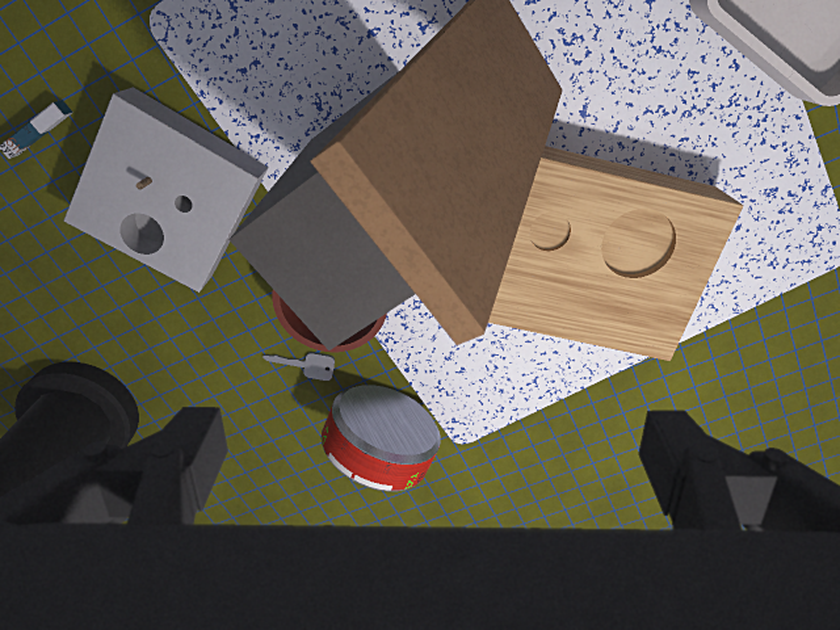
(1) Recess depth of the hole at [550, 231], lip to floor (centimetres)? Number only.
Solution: 0.3
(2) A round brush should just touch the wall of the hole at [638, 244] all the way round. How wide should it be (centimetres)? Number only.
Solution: 4.7
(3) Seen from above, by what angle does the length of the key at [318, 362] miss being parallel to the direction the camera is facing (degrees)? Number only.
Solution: 80
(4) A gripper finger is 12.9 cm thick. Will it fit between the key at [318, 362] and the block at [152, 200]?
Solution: no
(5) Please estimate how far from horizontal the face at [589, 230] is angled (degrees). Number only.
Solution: 0
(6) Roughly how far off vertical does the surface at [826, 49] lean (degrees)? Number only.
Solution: 90
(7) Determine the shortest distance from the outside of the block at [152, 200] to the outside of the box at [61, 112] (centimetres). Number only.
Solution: 2.8
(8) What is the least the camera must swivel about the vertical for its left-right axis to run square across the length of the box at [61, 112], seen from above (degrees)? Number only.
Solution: 56
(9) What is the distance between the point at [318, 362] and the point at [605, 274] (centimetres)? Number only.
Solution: 22.5
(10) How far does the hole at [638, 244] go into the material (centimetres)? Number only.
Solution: 0.7
